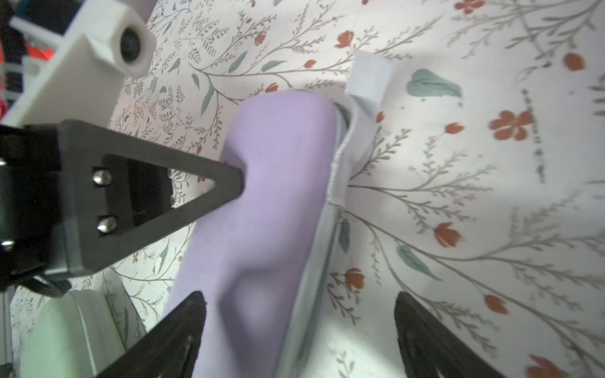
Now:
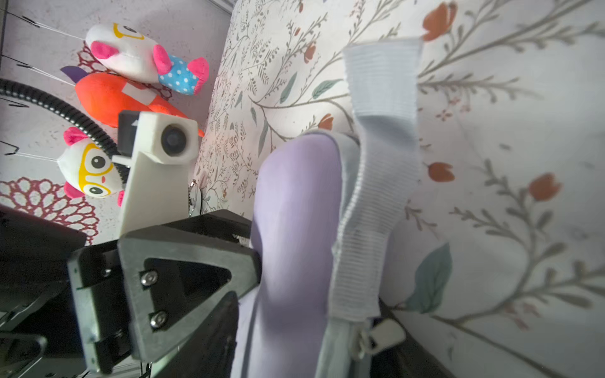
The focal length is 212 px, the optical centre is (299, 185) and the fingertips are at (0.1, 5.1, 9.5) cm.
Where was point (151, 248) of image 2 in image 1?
[116, 143]
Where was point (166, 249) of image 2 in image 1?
[137, 148]
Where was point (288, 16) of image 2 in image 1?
[239, 6]
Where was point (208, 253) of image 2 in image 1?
[191, 162]
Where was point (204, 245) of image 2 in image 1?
[186, 154]
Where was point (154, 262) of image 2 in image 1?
[108, 163]
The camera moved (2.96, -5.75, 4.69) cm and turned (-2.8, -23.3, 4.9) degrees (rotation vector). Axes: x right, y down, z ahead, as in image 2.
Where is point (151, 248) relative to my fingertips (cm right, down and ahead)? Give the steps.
Match in image 1: (116, 143)
Lens distortion: small, but non-square pixels can throw off triangulation
Depth by eye ≈ 11.2 cm
Right of the camera ≈ -7.9 cm
Down from the camera ≈ 3.2 cm
Offset = (right, down, depth) - fingertips = (-7.9, 3.2, 11.2) - (0.1, 5.1, 9.5) = (-8.0, -1.9, 1.7) cm
Is that point where the fingertips would close? no
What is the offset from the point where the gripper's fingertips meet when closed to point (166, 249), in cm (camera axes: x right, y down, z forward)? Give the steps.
Match in image 1: (137, 148)
Lens distortion: small
Without the rotation = (137, 148) rotated by (2.8, 23.3, -4.9) degrees = (243, 153)
Parallax in y = 153 - 249 = -96 px
Pixels from centre = 153 - 185 = -32 px
Depth = (focal length × move down - pixels from centre × move ahead) / parallax = (212 × (-5.75) - (-32) × 4.69) / (-96) = (-1219 - (-150.08)) / (-96) = -1068.92 / (-96) = 11.1 cm
Right of the camera ≈ -7.0 cm
Down from the camera ≈ 3.2 cm
Offset = (right, down, depth) - fingertips = (-7.0, 3.2, 11.1) - (0.1, 5.1, 9.5) = (-7.1, -1.9, 1.6) cm
Is that point where the fingertips would close? no
